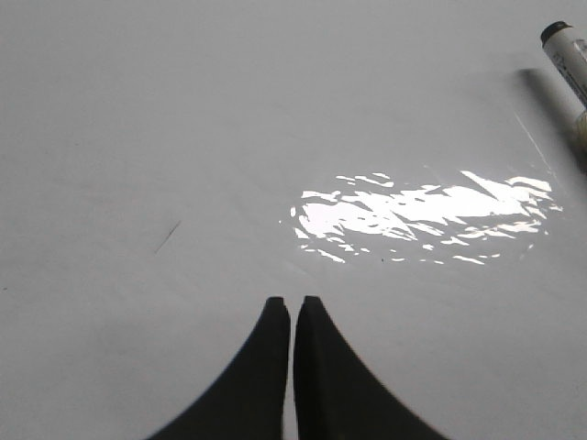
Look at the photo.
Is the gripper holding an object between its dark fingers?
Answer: No, nothing is held
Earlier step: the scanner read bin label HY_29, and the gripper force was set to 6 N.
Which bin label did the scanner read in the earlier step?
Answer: HY_29
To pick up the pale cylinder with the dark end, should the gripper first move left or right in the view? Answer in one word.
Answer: Right
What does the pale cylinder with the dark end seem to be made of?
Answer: Smooth plastic or metal
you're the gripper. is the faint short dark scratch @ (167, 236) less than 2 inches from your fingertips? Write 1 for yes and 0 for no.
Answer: 0
